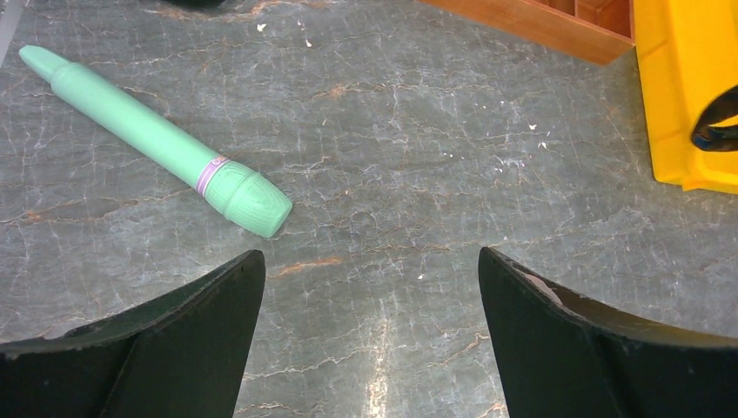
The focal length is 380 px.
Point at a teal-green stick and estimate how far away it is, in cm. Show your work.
Pixel: (242, 195)
Opposite edges: (36, 46), (281, 223)
Span in pixels = √((281 - 36)² + (223 - 46)²) = 302 px
Physical span ≈ 23.2 cm
Distance from the camera = focal length · physical span / span in pixels = 380 · 23.2 / 302 = 29.2 cm
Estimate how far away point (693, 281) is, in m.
0.459
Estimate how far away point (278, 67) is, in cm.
36.2
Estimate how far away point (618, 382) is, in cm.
6.3
